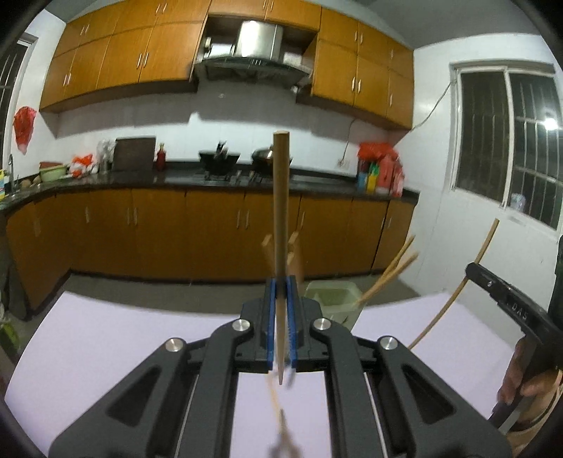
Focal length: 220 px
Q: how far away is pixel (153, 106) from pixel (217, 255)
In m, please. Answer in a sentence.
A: The estimated distance from pixel (153, 106) to pixel (217, 255) is 1.43 m.
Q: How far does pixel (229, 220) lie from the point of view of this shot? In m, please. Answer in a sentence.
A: The distance between the lens and pixel (229, 220) is 1.39 m.
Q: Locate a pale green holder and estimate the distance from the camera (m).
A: (332, 297), 0.37 m
